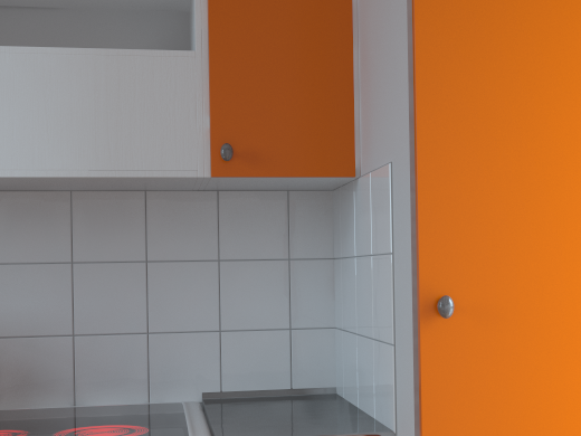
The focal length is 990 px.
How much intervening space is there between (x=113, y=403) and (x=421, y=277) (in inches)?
44.7

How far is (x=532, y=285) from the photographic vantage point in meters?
1.76

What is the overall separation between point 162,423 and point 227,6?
3.13 ft

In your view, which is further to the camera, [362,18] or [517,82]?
[362,18]

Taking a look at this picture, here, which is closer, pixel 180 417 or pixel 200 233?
pixel 180 417

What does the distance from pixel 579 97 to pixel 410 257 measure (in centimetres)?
43

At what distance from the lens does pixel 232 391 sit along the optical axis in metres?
2.61

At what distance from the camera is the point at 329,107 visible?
2324 mm

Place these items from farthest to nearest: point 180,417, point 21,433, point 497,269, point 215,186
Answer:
point 215,186 > point 180,417 > point 21,433 > point 497,269

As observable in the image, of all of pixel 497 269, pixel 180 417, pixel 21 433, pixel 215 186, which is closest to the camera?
pixel 497 269

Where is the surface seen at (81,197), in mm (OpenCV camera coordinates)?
(-536, -51, 2593)

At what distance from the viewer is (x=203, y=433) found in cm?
206

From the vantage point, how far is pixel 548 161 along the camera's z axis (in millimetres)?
1774

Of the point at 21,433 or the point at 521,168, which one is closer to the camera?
the point at 521,168

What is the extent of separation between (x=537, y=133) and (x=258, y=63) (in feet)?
2.53

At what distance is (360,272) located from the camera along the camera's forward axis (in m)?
2.32

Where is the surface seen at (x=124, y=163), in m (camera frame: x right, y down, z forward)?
(-0.37, -0.12, 2.27)

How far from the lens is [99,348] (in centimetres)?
258

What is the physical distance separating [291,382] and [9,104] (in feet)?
3.31

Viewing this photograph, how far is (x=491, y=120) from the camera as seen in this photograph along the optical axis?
1.77 metres

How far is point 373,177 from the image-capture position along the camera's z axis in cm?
217

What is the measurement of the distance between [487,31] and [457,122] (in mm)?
173

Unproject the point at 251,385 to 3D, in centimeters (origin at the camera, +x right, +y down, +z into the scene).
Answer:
(-10, 44, 262)
